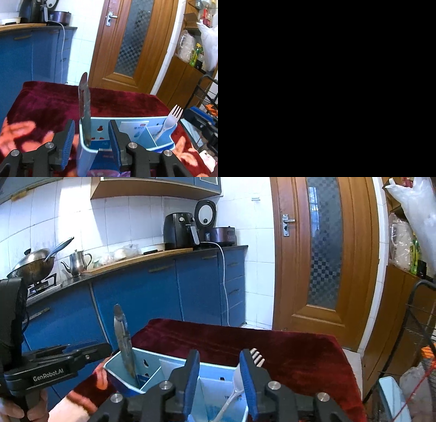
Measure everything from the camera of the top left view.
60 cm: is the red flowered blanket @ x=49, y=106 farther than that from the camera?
no
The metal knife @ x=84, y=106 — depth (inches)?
I'd estimate 6 in.
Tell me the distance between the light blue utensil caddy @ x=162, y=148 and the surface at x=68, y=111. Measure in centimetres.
Roughly 26 cm.
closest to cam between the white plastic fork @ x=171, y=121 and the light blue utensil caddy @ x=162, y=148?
I'd say the light blue utensil caddy.
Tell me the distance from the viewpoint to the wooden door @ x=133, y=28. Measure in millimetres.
1224 mm or so.
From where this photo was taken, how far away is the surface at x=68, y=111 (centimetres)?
Estimated at 31 cm.
